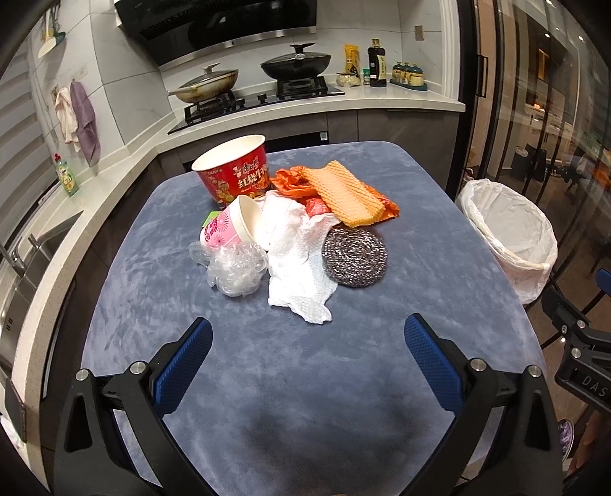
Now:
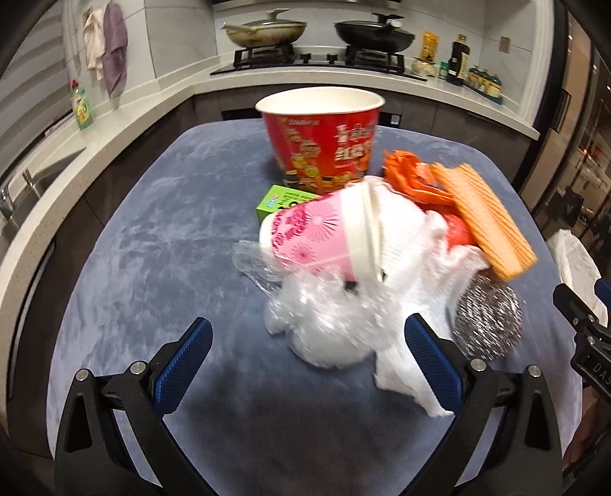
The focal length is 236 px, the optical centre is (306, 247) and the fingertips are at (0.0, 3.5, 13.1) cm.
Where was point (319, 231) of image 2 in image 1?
[222, 226]
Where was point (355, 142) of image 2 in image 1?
[248, 173]
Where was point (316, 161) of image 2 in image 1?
[229, 191]
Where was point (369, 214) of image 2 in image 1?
[239, 211]
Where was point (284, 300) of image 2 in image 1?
[211, 264]
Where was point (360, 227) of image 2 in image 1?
[237, 218]
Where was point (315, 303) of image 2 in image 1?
[221, 259]
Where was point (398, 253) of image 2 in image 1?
[274, 229]
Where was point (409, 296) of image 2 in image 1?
[290, 254]
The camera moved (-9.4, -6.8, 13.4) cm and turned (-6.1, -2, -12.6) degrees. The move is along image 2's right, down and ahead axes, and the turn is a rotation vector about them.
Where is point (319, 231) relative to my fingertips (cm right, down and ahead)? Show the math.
Same point in image 1: (222, 226)
Lens distortion: too large to triangulate
Depth ~ 15.3 cm
Right of the camera = (x - centre x) * depth / focal length = (319 - 306) * 15.3 / 236 = 0.8 cm
Down from the camera = (y - centre y) * depth / focal length = (231 - 247) * 15.3 / 236 = -1.0 cm
From the fingertips = (right, down, depth) - fingertips = (0.8, -1.0, 15.3) - (0.0, 3.5, 13.1) = (0.8, -4.5, 2.2) cm
Between the fingers? no
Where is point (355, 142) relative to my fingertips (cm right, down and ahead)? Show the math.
Same point in image 1: (248, 173)
Lens distortion: too large to triangulate
Depth ~ 20.3 cm
Right of the camera ~ 4.6 cm
Down from the camera ~ -9.9 cm
From the fingertips = (right, down, depth) - fingertips = (4.6, -9.9, 20.3) - (0.0, 3.5, 13.1) = (4.6, -13.4, 7.2) cm
Between the fingers? no
